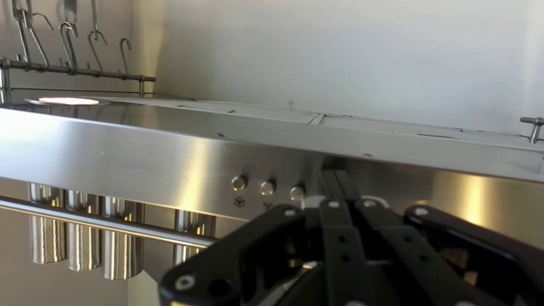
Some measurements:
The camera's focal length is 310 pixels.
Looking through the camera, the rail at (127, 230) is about 22.7 centimetres away.
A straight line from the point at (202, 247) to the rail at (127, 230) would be 5.9 centimetres long.
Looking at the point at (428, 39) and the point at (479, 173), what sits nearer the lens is the point at (479, 173).
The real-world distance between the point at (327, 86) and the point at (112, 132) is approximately 49.5 centimetres.
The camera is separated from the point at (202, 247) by 21.7 centimetres.
